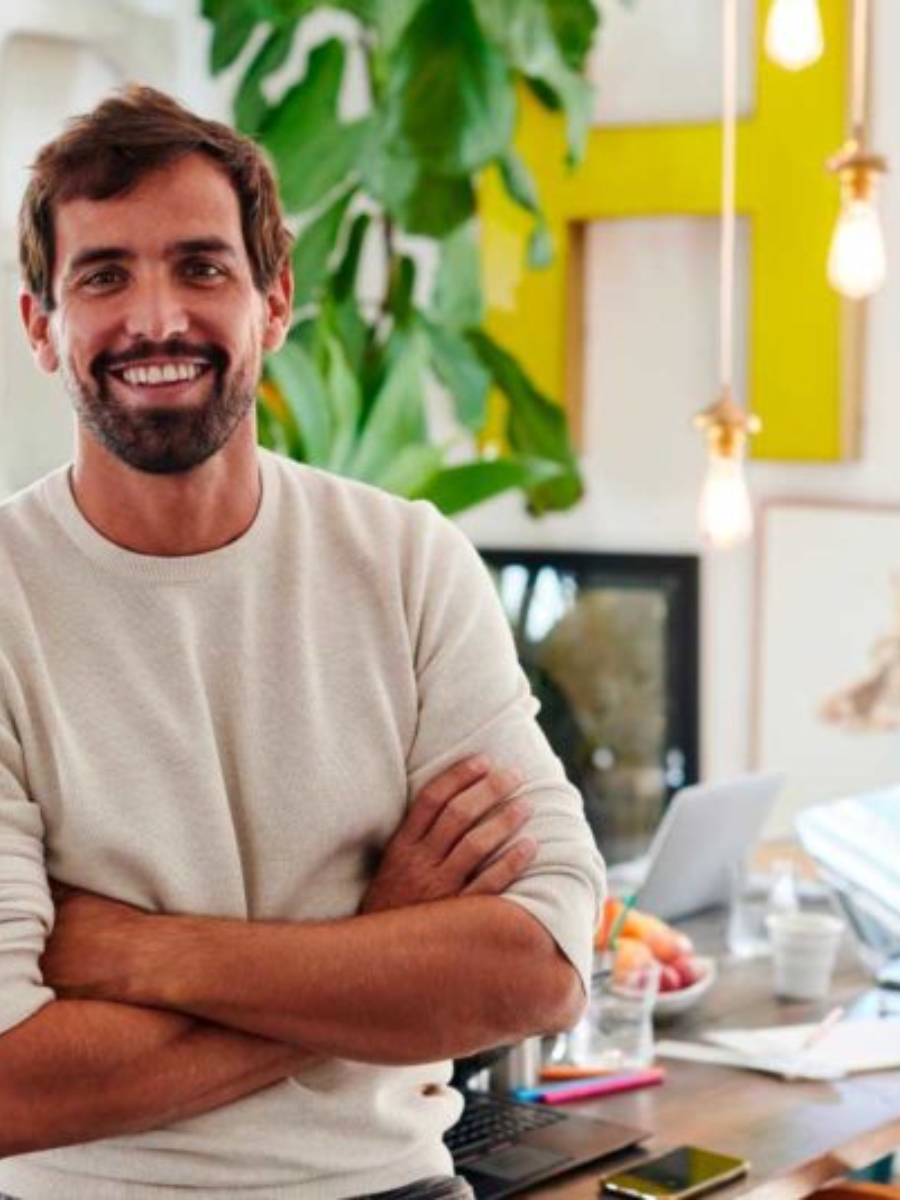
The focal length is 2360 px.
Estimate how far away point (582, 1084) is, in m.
2.684
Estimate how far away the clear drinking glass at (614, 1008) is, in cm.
277.1
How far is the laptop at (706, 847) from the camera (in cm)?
347.3
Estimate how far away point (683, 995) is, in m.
3.039
